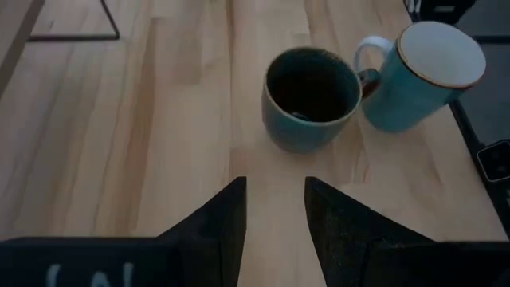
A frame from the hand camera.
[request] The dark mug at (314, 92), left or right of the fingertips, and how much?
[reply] Right 2.4 inches
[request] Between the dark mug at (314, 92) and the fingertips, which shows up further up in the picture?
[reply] The dark mug at (314, 92)
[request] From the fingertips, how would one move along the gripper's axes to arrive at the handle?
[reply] Right 4.5 inches / up 1.3 inches / forward 7.8 inches
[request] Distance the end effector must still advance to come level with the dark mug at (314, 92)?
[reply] ~9.0 inches
